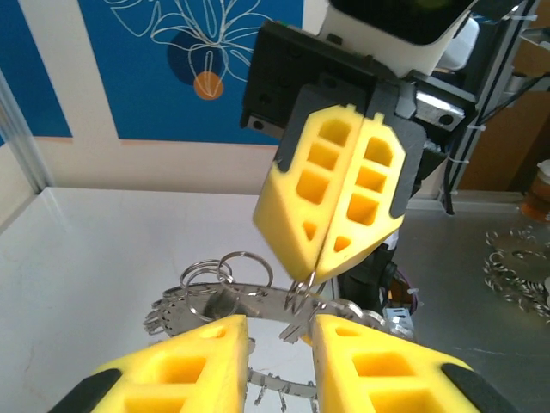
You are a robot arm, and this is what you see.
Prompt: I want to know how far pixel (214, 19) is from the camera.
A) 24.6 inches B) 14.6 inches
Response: A

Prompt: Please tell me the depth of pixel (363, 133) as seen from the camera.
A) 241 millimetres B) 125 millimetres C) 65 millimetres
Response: B

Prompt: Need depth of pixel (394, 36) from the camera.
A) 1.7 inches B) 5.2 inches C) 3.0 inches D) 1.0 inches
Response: B

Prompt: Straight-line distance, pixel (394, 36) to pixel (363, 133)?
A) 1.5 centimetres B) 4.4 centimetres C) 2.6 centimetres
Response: B

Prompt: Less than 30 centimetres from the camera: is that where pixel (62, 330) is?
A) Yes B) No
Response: B

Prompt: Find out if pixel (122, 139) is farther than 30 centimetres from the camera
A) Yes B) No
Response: A

